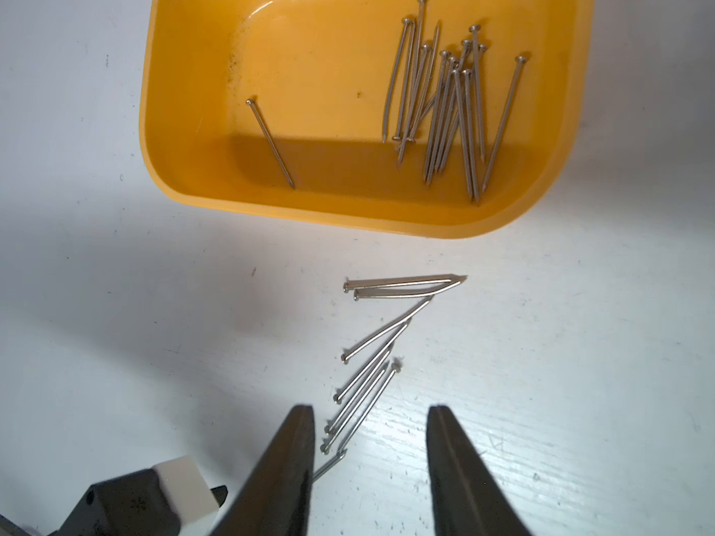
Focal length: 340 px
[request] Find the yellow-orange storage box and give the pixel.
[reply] (x=184, y=108)
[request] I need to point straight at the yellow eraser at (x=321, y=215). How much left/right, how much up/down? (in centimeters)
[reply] I don't see a yellow eraser.
